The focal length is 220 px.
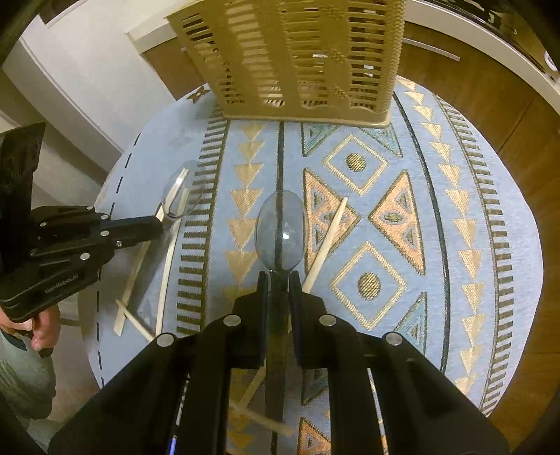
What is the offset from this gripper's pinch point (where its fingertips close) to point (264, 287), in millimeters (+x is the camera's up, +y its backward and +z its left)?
(7, 23, 8)

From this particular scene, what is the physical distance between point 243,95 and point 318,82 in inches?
3.02

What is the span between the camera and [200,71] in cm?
15.9

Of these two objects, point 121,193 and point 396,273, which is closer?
point 396,273

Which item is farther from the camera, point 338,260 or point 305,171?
point 305,171

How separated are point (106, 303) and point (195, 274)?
14.4cm

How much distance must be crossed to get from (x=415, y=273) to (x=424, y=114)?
172 mm

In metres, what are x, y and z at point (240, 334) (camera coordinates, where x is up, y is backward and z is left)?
(-0.040, -0.074, 0.015)

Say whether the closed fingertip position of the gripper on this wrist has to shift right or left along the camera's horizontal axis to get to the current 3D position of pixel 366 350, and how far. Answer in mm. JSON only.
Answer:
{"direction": "right", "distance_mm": 31}

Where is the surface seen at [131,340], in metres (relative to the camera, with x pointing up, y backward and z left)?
(-0.117, -0.163, 0.155)

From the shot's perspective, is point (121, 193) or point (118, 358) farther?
point (121, 193)

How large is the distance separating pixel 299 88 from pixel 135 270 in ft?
0.774

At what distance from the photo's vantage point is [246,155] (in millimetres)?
197

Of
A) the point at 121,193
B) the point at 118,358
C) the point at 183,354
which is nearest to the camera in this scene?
the point at 183,354

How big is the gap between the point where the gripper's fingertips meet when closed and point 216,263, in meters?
0.066

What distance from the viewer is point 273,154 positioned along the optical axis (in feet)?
0.624

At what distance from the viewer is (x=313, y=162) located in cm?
17.8

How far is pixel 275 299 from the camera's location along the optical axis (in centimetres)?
12.4

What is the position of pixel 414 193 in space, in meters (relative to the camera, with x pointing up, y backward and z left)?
(0.029, -0.150, -0.111)

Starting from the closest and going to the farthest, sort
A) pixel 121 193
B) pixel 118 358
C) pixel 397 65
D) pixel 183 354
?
1. pixel 183 354
2. pixel 397 65
3. pixel 118 358
4. pixel 121 193

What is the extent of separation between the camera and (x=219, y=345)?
0.213ft

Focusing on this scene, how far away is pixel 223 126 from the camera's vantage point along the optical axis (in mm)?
219

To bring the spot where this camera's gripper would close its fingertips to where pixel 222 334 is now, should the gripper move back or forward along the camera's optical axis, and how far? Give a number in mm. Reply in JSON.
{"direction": "back", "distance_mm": 58}

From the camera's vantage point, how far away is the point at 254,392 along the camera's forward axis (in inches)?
5.08

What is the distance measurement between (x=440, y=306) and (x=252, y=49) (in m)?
0.243

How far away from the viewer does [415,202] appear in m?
0.148

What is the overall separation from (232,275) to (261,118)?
160 mm
